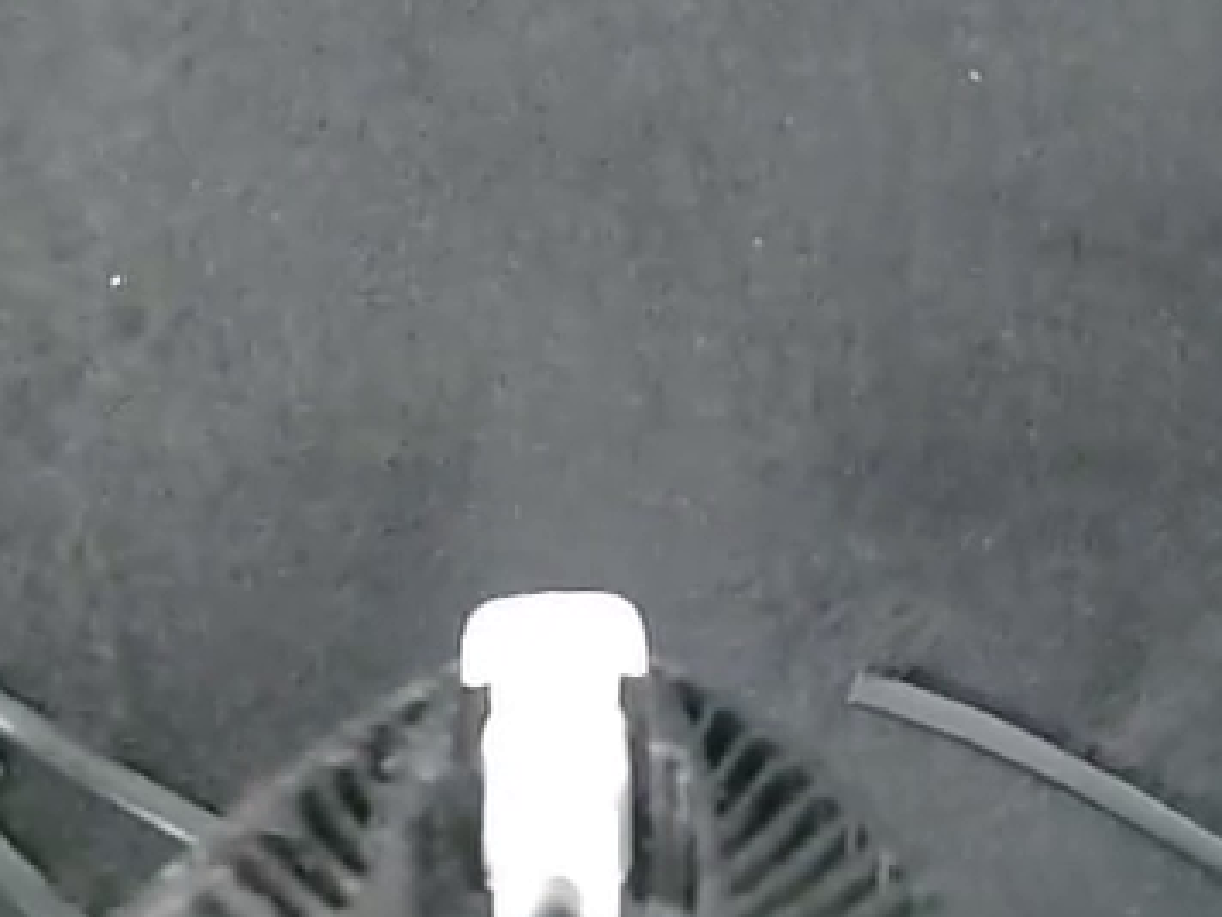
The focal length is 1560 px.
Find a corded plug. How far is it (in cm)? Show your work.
Pixel: (550, 819)
Endpoints: (482, 788), (633, 788)
Size in pixels = 633 − 482 = 151 px
True size ≈ 1.2 cm
Distance = focal length × true size ÷ size in pixels = 1560 × 1.2 ÷ 151 = 12.4 cm
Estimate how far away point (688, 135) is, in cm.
19.0
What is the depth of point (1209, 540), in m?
0.197
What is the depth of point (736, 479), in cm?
19.2
